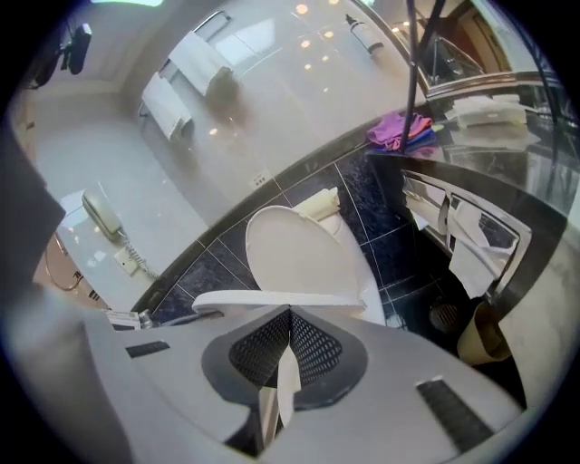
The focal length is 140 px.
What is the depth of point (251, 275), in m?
0.82
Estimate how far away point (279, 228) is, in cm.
40.8
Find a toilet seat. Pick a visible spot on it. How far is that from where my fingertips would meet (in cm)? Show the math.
Where the fingertips would meet: at (282, 301), depth ≈ 10.7 cm
Toilet seat: at (293, 256), depth ≈ 43.3 cm
Forward = object depth − fingertip depth = 43.3 − 10.7 = 32.6 cm
Right of the fingertips ≈ 1.4 cm
Down from the fingertips ≈ 1.0 cm
Total distance = √(forward² + right² + down²) = √(32.6² + 1.4² + 1.0²) = 32.6 cm
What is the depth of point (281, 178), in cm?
50.6
